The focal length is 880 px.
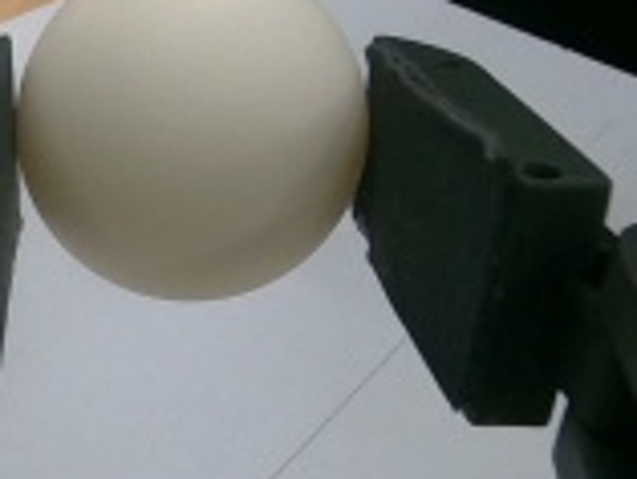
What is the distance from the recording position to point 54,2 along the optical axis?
537 mm

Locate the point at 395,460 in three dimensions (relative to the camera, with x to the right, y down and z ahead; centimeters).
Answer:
(2.5, 7.6, 32.3)

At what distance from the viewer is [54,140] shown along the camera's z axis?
101 mm

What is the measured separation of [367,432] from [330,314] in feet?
0.19

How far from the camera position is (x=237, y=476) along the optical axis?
302mm

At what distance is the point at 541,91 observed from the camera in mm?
543

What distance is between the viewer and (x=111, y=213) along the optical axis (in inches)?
3.96

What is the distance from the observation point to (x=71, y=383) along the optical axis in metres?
0.31

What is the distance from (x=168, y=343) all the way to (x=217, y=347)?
0.062 feet

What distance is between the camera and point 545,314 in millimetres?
91

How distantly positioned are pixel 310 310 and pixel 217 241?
26.8 cm

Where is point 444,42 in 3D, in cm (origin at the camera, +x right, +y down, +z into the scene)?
(7.5, -12.3, 57.0)

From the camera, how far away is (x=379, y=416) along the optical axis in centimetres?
33.7

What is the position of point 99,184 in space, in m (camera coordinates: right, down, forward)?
(-0.025, -0.006, 0.100)

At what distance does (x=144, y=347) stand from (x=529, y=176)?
0.878 feet

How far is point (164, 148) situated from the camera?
9.8cm
